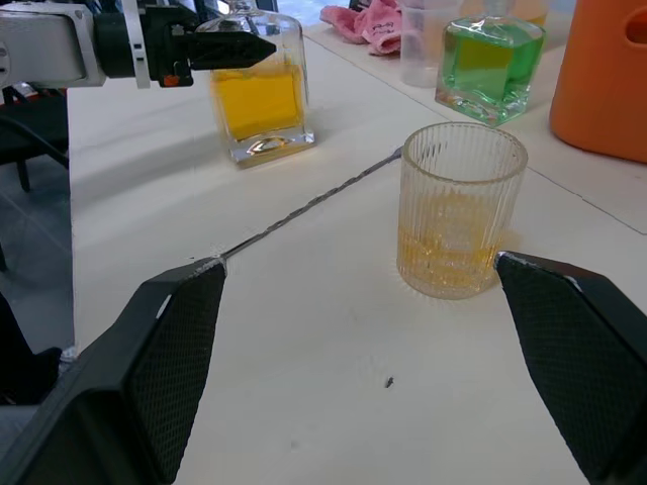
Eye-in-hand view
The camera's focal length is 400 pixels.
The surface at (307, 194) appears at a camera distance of 0.361 metres.
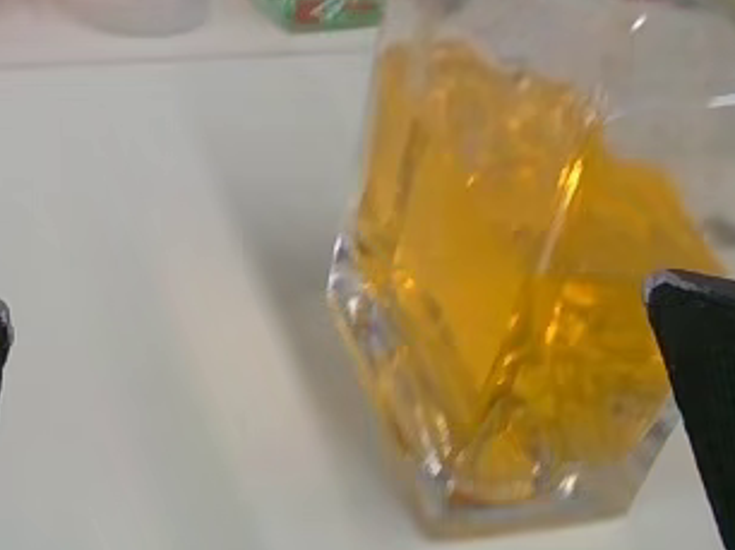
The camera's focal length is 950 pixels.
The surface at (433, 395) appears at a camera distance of 0.211 metres.
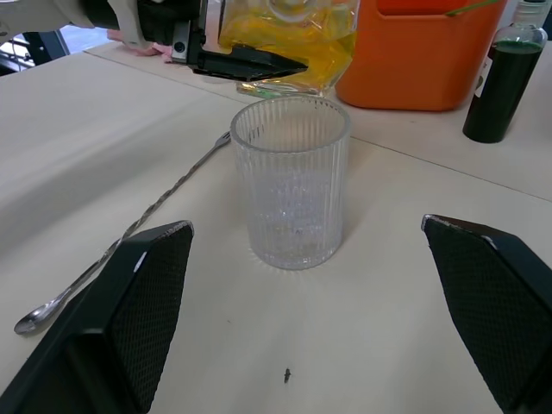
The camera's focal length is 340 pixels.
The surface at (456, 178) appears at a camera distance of 0.291 metres.
